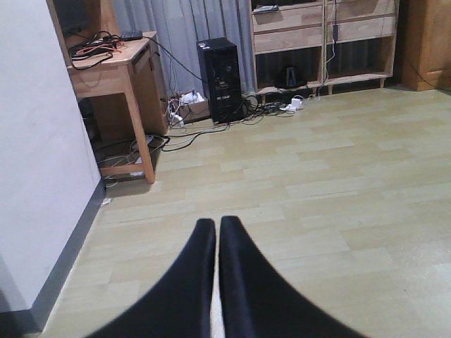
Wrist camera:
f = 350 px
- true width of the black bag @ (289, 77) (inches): 9.0
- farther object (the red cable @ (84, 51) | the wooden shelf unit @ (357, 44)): wooden shelf unit
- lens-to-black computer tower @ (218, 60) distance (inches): 101.9
